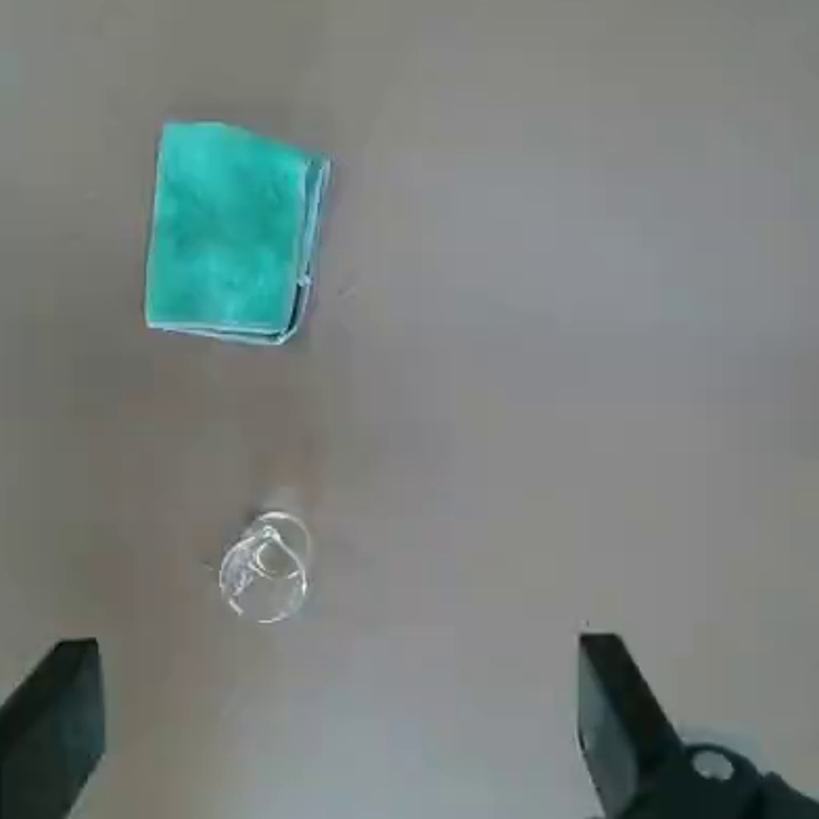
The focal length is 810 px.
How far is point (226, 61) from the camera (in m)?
0.577
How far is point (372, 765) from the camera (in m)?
0.641
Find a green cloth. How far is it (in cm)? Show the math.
Location: (235, 232)
Edge pixels: (219, 336), (248, 129)
Span in the image = √((248 − 219)² + (336 − 129)²) = 209 px
Real span ≈ 14.8 cm
Depth = focal length × real span ÷ span in the image = 810 × 14.8 ÷ 209 = 57.4 cm
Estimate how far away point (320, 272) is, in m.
0.594
